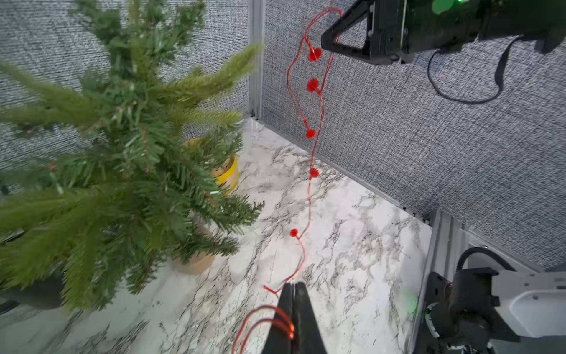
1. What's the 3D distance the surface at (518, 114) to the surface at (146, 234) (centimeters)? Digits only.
65.7
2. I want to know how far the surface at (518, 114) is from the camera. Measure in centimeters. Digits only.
39.7
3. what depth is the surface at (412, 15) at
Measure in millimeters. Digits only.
174
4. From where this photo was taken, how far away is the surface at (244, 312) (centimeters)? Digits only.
34.8
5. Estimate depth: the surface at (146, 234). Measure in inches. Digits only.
7.4
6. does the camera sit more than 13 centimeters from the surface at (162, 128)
yes
